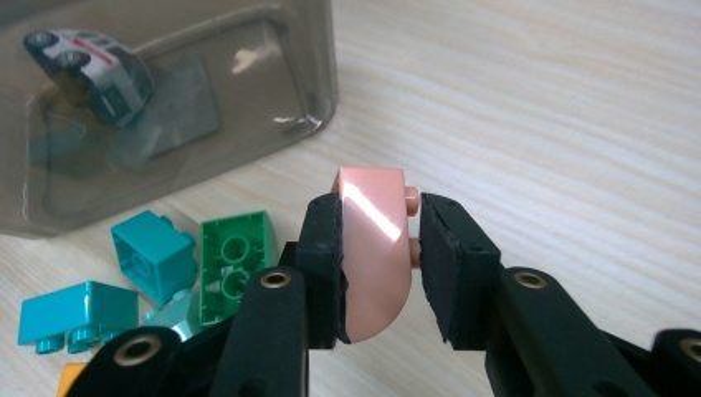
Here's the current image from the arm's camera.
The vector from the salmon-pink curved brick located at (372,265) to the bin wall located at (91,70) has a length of 194 mm.
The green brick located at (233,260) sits 164 mm from the camera.
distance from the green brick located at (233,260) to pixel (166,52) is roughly 175 mm
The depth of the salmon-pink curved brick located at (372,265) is 95 mm.
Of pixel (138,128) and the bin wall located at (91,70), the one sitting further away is pixel (138,128).
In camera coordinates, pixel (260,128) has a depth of 215 mm.
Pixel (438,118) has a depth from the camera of 207 mm.
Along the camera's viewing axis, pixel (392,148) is 202 mm out.
